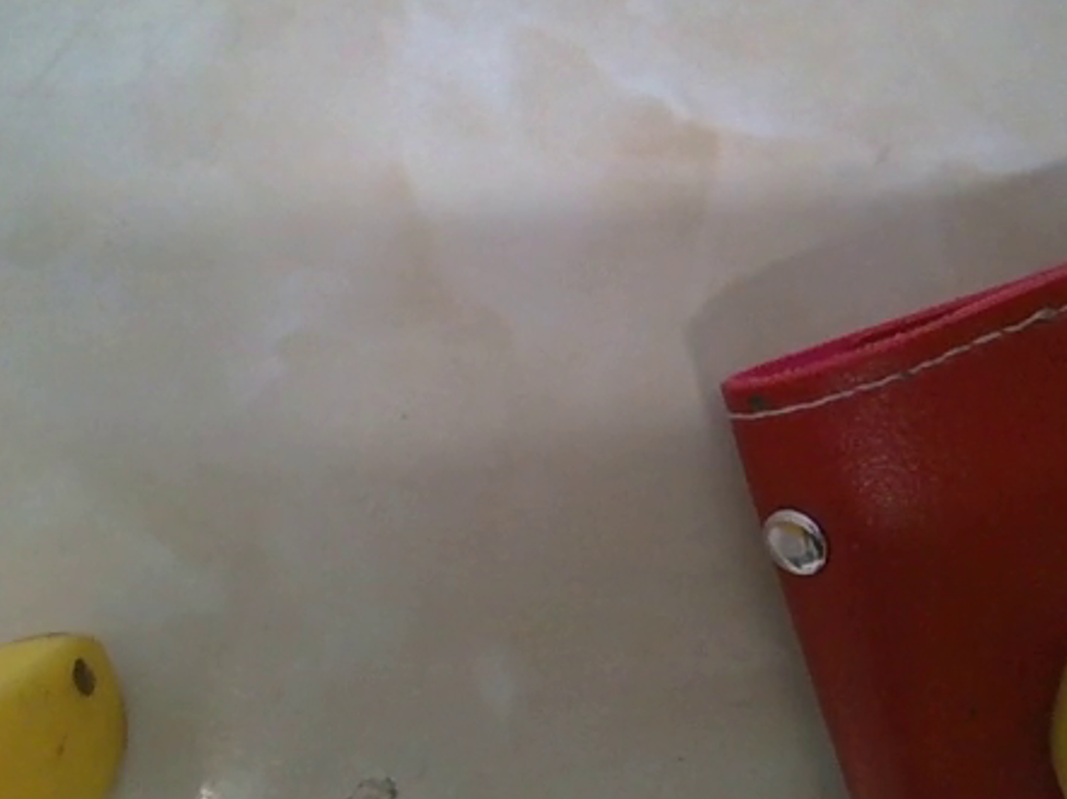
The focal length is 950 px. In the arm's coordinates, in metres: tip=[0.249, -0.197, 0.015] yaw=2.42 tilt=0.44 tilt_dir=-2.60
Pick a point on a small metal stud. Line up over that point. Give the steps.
Small metal stud: at (797, 544)
Going straight down, the gripper lands at: (576, 666)
Offset right in the image ≈ 0.020 m
Offset up in the image ≈ 0.015 m
Image right, in the arm's axes = (cos(yaw), sin(yaw)) = (cos(2.42), sin(2.42)) = (-0.751, 0.661)
Image up, in the arm's axes = (-sin(yaw), cos(yaw)) = (-0.661, -0.751)
Move = offset right × image right + offset up × image up = 0.020 × (-0.751, 0.661) + 0.015 × (-0.661, -0.751) = (-0.025, 0.002) m
Goal = tip + move = (0.249, -0.197) + (-0.025, 0.002) = (0.224, -0.195) m
Length of the move = √((-0.025)² + 0.002²) = 0.025 m
Lined up already (within 0.02 m)? 0.025 ≥ 0.02, so no
